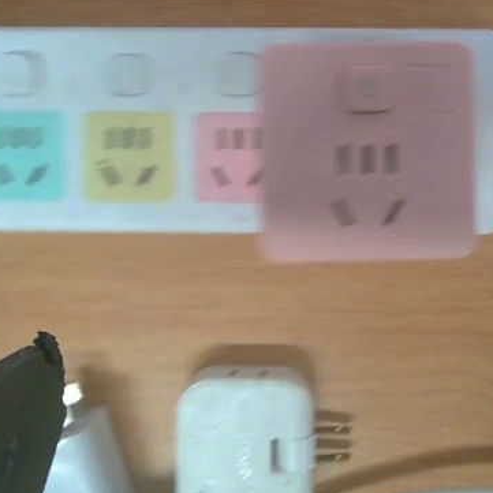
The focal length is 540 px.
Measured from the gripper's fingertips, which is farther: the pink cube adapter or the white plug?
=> The white plug
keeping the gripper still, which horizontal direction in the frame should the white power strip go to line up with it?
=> Right
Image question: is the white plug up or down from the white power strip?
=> Down
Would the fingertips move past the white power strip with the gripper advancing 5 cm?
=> No
